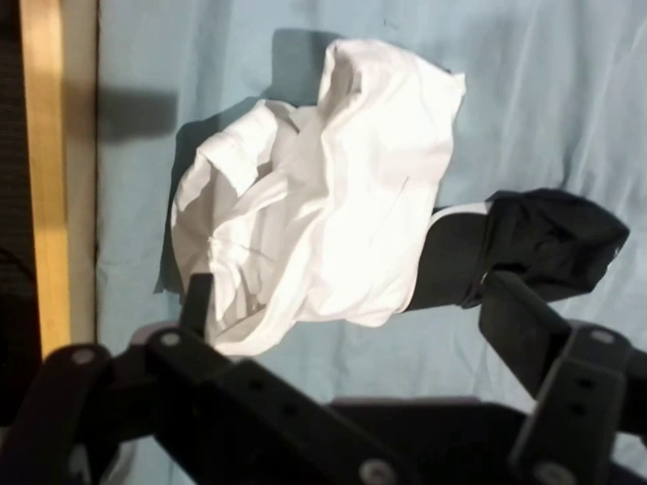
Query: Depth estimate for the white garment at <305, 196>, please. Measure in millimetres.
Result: 378 millimetres
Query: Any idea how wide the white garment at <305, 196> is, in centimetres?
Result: 20.8 centimetres
